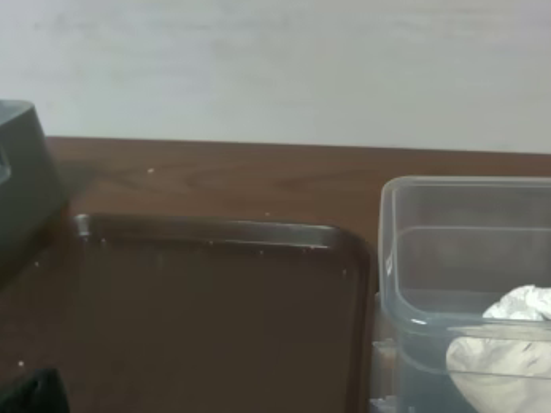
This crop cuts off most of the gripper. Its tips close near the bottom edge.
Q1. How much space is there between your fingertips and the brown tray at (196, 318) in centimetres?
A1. 27.8 centimetres.

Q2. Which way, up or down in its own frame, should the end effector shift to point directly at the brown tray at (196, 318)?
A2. Down.

